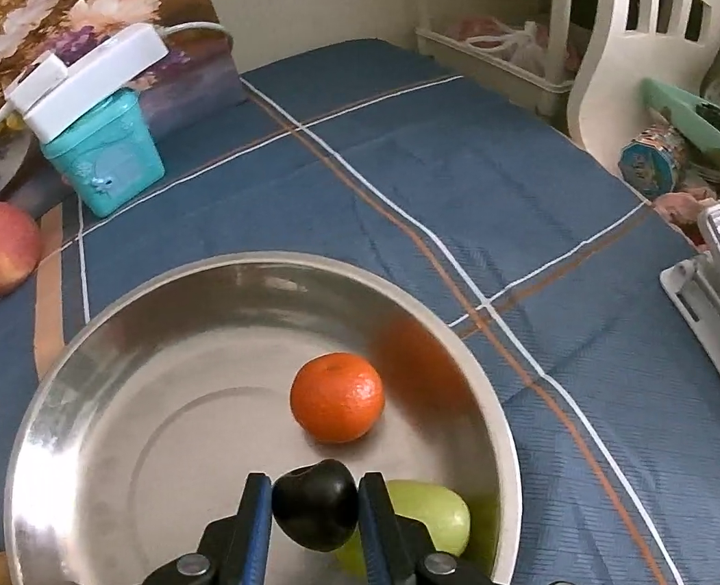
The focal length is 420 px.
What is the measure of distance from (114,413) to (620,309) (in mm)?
293

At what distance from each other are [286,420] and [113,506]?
0.333 feet

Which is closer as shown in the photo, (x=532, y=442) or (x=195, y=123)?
(x=532, y=442)

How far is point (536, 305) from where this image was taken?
217 millimetres

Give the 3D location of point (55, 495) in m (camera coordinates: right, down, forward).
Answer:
(-0.156, 0.098, 0.154)

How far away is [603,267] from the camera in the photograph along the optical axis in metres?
0.234

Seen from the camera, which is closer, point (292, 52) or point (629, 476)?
point (629, 476)

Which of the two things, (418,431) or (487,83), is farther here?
(487,83)

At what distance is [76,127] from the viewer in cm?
24.3

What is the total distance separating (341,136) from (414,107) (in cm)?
7.9

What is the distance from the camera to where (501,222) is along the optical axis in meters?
0.256

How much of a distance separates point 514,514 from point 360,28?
0.554 metres

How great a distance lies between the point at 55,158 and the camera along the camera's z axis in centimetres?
24.2

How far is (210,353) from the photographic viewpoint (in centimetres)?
21.0

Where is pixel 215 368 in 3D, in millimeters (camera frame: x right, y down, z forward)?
(-75, 38, 206)

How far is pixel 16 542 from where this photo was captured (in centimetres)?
12.1

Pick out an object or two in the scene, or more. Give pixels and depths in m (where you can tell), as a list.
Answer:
- dark plum (316, 507): 0.107 m
- steel basin (107, 373): 0.194 m
- green fruit (440, 517): 0.127 m
- phone stand (714, 338)

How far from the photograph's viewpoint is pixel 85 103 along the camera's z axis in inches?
9.50
